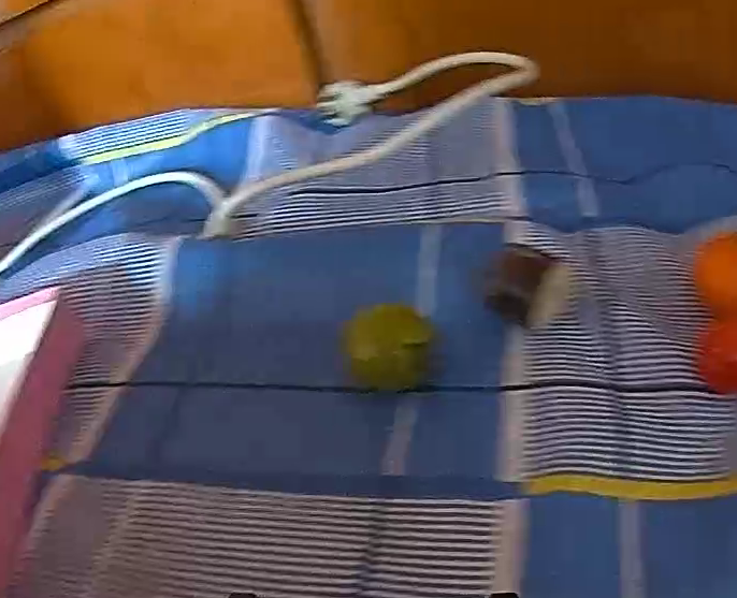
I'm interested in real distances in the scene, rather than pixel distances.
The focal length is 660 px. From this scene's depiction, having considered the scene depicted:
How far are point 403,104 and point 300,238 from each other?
17.1 centimetres

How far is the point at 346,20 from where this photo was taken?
0.436 meters

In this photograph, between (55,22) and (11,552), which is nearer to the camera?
(11,552)

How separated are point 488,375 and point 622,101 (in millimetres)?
255

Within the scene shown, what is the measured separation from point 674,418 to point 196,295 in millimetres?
220

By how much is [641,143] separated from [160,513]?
320mm

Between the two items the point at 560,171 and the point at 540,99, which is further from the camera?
the point at 540,99

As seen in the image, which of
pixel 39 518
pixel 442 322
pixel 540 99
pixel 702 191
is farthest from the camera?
pixel 540 99

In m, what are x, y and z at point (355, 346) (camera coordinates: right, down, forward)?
(-0.005, 0.017, 0.238)

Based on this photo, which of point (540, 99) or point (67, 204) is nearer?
point (540, 99)

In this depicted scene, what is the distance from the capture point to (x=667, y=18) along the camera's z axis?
15.32 inches

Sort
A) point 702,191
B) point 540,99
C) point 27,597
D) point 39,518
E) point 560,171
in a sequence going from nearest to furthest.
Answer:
point 27,597, point 39,518, point 702,191, point 560,171, point 540,99

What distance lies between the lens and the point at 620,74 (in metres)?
0.419

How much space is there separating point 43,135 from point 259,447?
0.421m

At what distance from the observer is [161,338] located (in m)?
0.301

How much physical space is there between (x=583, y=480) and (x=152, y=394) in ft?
0.584

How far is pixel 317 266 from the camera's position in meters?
0.309

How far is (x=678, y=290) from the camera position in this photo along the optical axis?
26.0cm

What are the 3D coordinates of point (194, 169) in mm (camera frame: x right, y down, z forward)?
(-123, -97, 462)

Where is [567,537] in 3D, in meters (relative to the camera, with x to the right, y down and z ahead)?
(0.059, 0.068, 0.179)

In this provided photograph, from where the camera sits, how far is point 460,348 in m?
0.257

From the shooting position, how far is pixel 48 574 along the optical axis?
199mm

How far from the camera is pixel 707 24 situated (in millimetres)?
384
